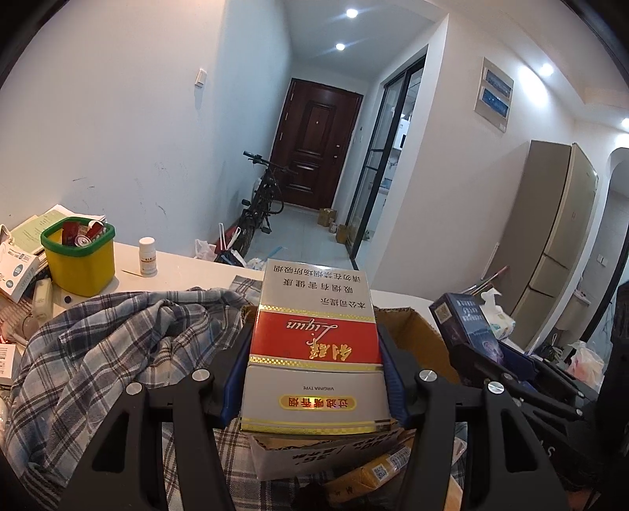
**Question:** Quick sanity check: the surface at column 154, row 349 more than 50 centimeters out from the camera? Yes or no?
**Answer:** no

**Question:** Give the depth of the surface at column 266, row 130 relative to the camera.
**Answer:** approx. 278.6 centimeters

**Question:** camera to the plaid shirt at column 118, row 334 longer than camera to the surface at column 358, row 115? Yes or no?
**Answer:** no

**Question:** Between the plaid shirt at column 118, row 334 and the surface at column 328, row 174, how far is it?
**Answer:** approx. 401.4 centimeters

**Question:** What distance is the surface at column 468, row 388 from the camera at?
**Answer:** approx. 6.5 centimeters

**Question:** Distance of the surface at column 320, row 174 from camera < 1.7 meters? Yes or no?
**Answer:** no

